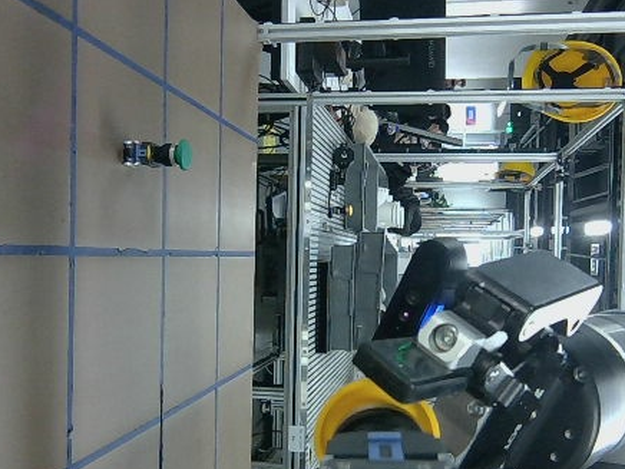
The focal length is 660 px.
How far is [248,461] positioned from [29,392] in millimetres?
829

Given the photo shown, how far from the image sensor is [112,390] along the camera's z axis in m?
0.821

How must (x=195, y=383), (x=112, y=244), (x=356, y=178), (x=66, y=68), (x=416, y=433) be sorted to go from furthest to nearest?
(x=356, y=178), (x=195, y=383), (x=112, y=244), (x=66, y=68), (x=416, y=433)

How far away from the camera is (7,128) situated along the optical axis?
626mm

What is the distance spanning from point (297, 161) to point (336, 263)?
378mm

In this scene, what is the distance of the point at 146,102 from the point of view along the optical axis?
915 mm

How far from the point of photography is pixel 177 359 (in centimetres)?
102.1

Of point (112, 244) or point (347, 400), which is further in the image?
point (112, 244)

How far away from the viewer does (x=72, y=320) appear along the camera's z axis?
734mm

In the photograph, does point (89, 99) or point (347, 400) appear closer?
point (347, 400)

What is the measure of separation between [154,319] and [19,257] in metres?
0.315

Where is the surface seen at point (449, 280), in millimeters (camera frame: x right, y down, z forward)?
(70, 23, 335)

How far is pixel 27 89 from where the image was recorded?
0.658m

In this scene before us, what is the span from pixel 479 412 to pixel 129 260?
69.1 cm

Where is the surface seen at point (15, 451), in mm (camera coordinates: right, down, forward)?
(-285, 207, 634)

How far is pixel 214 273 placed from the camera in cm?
117.9

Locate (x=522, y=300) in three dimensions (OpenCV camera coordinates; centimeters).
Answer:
(6.7, 2.1, 21.0)

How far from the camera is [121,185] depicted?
84.2cm

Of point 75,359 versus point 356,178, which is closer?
point 75,359

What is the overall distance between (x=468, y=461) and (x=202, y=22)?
998mm

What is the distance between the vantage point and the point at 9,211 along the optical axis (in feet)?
2.060

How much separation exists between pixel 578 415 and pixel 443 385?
0.339ft

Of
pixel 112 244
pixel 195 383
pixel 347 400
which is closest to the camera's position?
pixel 347 400
